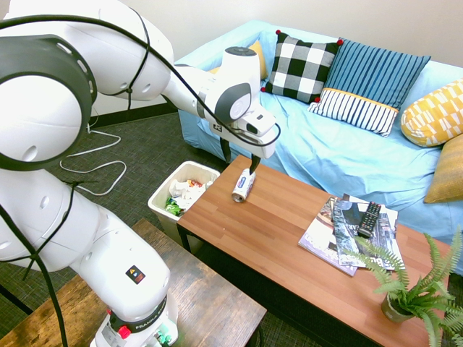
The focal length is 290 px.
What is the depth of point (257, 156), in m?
0.770
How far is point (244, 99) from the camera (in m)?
0.595
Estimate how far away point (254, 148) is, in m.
0.746
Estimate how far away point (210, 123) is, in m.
0.804
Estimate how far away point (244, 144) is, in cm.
76.2
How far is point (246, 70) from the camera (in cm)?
59.7
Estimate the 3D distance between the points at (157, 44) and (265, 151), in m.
0.412
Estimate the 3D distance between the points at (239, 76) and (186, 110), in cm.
13.5
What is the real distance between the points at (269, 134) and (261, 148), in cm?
4.4
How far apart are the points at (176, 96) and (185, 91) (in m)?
0.024
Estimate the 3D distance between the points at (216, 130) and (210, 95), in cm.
23.5
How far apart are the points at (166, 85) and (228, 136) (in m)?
0.403
